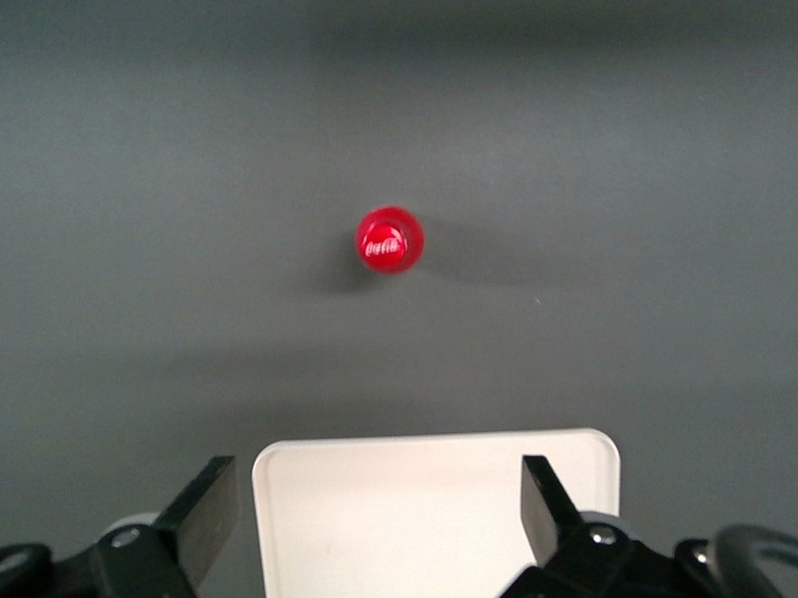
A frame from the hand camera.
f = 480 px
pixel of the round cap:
x=390, y=241
